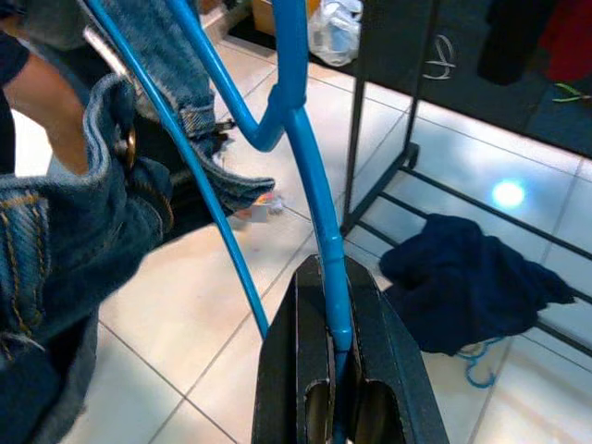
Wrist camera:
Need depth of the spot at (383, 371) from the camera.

about 2.6 in

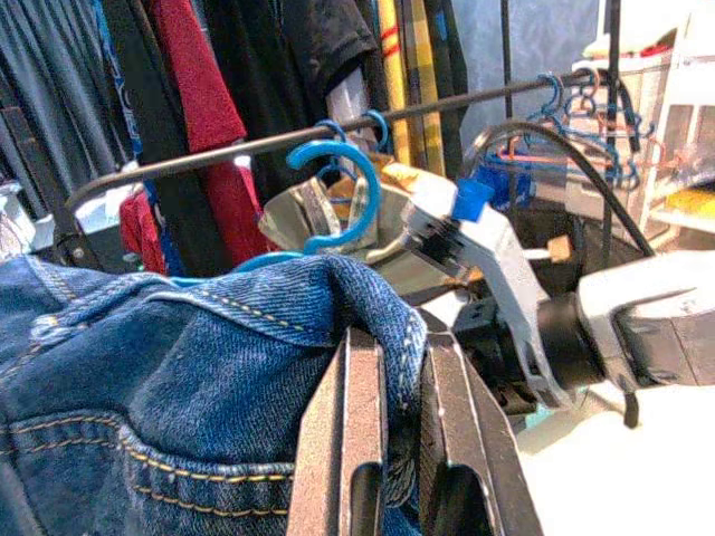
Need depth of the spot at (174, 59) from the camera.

about 27.6 in

